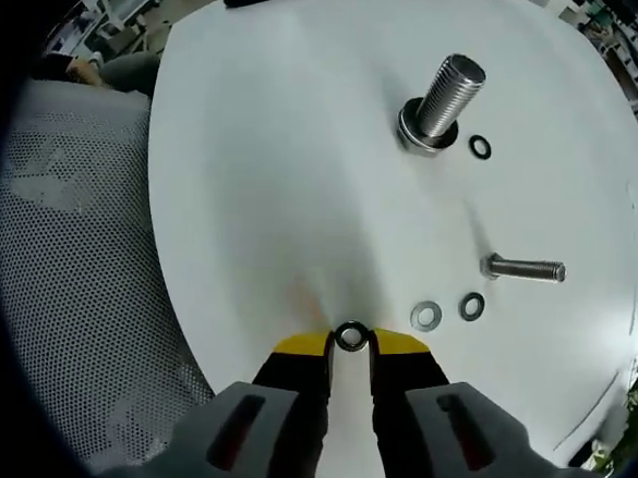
**Find a loose bolt. Give the pixel, then the depth in centimeters. Write NOT_FOUND for anything that's not in the picture.**
(526, 267), 8.1cm

**How far does the camera sit from the white table at (250, 167)? Write NOT_FOUND for anything that's not in the picture.**
13.5cm

**Now find how far the small dark washer at (351, 336) is from the surface at (397, 66). Write NOT_FOUND for anything that's not in the picture.**
19.2cm

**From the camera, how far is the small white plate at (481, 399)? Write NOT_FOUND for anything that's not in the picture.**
NOT_FOUND

**Between the surface at (380, 344) and the surface at (312, 280), how far is it?**
5.3cm

